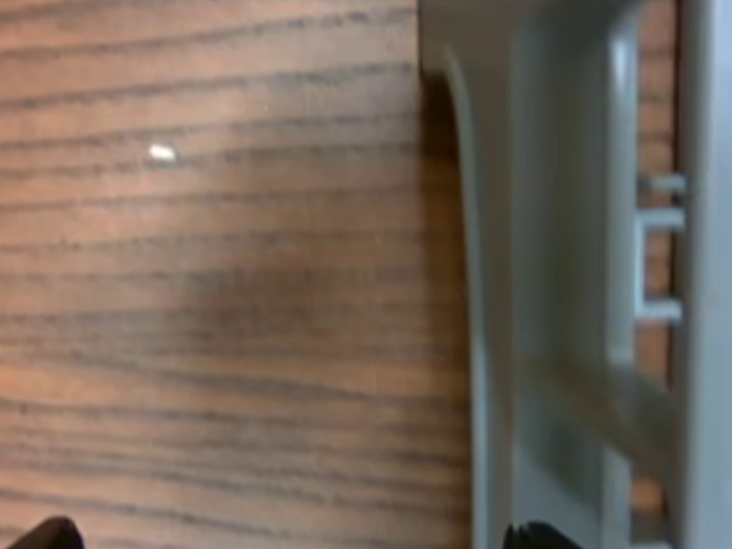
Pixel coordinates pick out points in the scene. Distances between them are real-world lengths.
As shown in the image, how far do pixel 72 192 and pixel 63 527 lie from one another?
9.2cm

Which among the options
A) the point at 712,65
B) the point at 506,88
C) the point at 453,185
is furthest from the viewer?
the point at 453,185

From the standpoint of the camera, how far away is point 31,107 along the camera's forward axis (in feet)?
0.512

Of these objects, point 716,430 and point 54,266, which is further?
point 54,266

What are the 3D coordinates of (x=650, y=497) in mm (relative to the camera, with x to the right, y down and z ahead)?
(63, 50, 172)

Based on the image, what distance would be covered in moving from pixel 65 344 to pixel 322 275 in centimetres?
6.0

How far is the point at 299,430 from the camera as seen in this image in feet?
0.557

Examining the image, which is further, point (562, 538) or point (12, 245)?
point (12, 245)

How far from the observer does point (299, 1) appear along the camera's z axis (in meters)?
0.158

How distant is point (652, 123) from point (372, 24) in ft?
0.205

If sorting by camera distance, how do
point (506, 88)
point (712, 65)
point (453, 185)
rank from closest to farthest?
point (712, 65) < point (506, 88) < point (453, 185)

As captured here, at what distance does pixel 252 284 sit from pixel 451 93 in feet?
0.193

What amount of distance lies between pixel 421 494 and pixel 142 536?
0.066 metres

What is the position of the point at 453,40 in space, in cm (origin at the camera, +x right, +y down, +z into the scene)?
(1.7, -4.7, 15.4)

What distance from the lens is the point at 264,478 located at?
0.170 metres

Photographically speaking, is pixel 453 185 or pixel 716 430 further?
pixel 453 185

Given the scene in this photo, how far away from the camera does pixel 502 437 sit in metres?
0.163

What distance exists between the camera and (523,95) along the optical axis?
0.141 m

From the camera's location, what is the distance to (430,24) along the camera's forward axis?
0.159 meters

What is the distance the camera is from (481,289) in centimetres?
16.2

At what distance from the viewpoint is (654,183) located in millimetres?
155

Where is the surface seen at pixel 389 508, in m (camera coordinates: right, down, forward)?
(0.005, 0.054, 0.174)

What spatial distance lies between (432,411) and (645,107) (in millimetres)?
80
